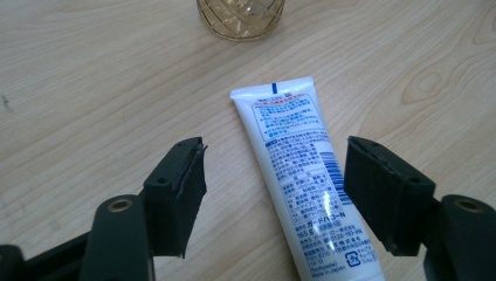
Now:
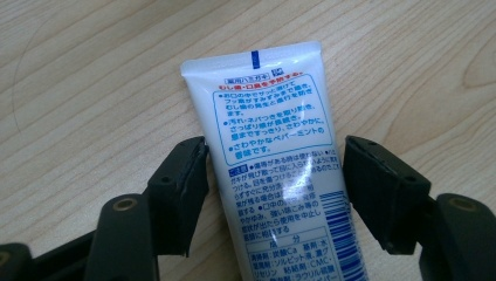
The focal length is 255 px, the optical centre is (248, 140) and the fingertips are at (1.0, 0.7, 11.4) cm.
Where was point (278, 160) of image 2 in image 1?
[293, 136]
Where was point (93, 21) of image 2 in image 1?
[173, 70]
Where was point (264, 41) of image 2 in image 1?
[278, 79]
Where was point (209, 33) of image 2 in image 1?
[245, 75]
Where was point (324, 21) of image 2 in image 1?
[313, 68]
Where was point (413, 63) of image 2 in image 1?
[370, 90]
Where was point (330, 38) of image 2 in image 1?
[318, 77]
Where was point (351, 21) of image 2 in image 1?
[329, 68]
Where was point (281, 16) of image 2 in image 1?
[287, 66]
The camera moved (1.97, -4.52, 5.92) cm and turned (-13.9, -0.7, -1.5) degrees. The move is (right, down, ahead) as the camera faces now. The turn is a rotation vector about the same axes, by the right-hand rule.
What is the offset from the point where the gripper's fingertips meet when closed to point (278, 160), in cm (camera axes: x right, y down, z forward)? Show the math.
In image 1: (293, 136)
Lens distortion: small
Without the rotation = (293, 136) rotated by (13.9, 0.7, 1.5) degrees = (299, 74)
Disparity in y = 74 − 160 = -86 px
Pixels from centre = 74 − 140 = -66 px
Depth = (focal length × move down − pixels from centre × move ahead) / disparity = (255 × (-4.52) − (-66) × 5.92) / (-86) = (-1152.6 − (-390.72)) / (-86) = -761.88 / (-86) = 8.9 cm
Right of the camera = (x − centre x) × depth / focal length = (278 − 248) × 8.9 / 255 = 1.0 cm
Down from the camera = (y − centre y) × depth / focal length = (160 − 140) × 8.9 / 255 = 0.7 cm
Offset = (right, down, depth) − fingertips = (1.0, 0.7, 8.9) − (1.0, 0.7, 11.4) = (0.0, 0.0, -2.5) cm
If I closed now, would that point be between the fingertips? yes
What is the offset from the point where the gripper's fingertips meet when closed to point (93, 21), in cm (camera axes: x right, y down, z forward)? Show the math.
In image 1: (173, 70)
Lens distortion: small
Without the rotation = (173, 70) rotated by (13.9, 0.7, 1.5) degrees = (172, -5)
Disparity in x = 172 − 93 = 79 px
Pixels from centre = 172 − 248 = -76 px
Depth = (focal length × move right − pixels from centre × move ahead) / disparity = (255 × 1.97 − (-76) × 5.92) / 79 = (502.35 − (-449.92)) / 79 = 952.27 / 79 = 12.1 cm
Right of the camera ≈ -7.5 cm
Down from the camera ≈ -5.7 cm
Offset = (right, down, depth) − fingertips = (-7.5, -5.7, 12.1) − (1.0, 0.7, 11.4) = (-8.5, -6.4, 0.7) cm
If I closed now, would that point be between the fingertips? no
